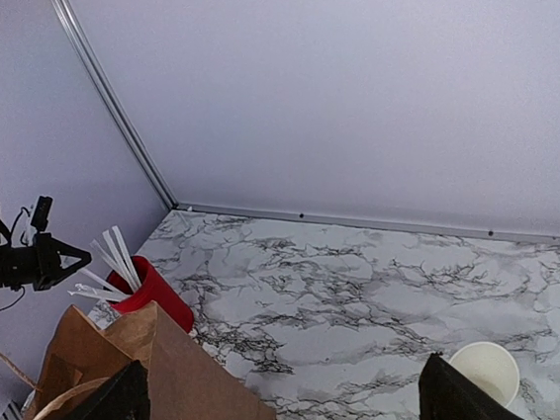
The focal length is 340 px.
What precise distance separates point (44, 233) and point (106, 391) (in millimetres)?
456

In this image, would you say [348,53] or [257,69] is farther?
[257,69]

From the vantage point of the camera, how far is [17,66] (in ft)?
1.888

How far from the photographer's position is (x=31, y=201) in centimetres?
64.9

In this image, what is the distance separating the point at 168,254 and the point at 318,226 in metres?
0.374

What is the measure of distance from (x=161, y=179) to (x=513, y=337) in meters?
0.928

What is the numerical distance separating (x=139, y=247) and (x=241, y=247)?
14.93 inches

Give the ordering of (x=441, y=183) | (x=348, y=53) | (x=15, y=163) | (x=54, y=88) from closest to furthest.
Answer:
1. (x=348, y=53)
2. (x=441, y=183)
3. (x=15, y=163)
4. (x=54, y=88)

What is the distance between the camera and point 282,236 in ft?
2.395

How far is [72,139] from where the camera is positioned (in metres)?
0.731

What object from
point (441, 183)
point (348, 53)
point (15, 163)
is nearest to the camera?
point (348, 53)

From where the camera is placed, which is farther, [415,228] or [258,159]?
[258,159]

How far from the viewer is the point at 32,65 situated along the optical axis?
607 mm

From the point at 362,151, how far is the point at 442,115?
0.165m

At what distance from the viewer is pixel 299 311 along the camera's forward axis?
0.570 meters

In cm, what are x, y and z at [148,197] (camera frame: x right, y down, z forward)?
(-38.4, -3.8, 95.3)

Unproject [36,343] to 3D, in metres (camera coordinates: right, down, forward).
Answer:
(-0.602, 0.329, 0.649)

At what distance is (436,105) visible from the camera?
1.543 ft

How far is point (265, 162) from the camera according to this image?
2.380 ft

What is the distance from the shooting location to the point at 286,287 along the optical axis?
0.620 metres

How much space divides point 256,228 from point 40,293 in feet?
1.840

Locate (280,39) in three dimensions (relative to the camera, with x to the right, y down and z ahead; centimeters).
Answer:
(0.1, -28.0, 51.2)

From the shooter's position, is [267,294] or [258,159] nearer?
[267,294]
